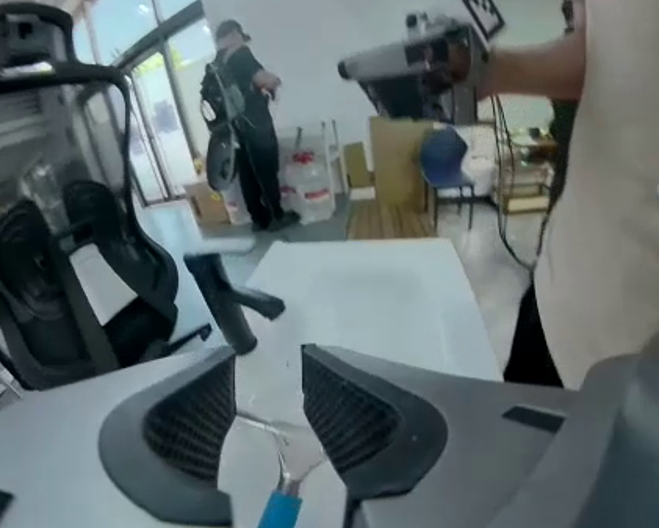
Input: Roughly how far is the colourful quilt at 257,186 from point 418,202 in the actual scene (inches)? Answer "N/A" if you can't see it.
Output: N/A
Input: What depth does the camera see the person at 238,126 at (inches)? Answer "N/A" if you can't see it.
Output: The camera is separated from the person at 238,126 by 52.2in.
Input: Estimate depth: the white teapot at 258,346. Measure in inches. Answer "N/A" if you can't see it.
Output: N/A
